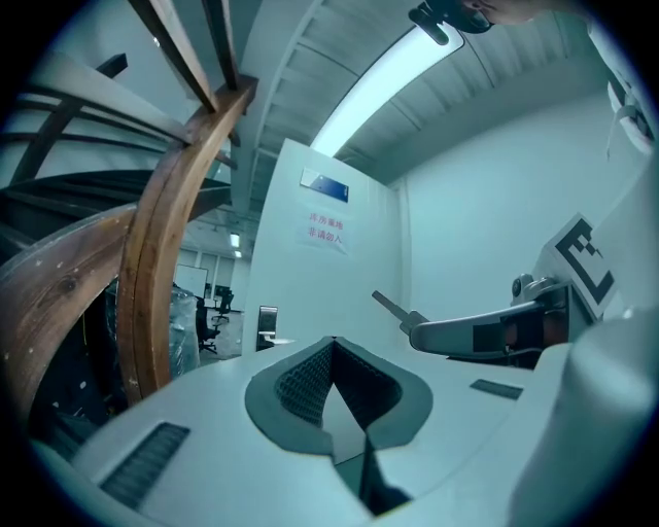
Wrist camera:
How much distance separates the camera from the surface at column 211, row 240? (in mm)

About 3214 millimetres from the camera.

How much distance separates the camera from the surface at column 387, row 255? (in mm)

About 882 millimetres from the camera.

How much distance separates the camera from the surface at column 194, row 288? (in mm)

About 3067 millimetres from the camera.

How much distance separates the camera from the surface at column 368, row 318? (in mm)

About 766 millimetres from the camera.

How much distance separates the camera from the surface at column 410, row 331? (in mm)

About 119 millimetres from the camera.

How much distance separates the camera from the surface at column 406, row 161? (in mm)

About 1004 millimetres from the camera.

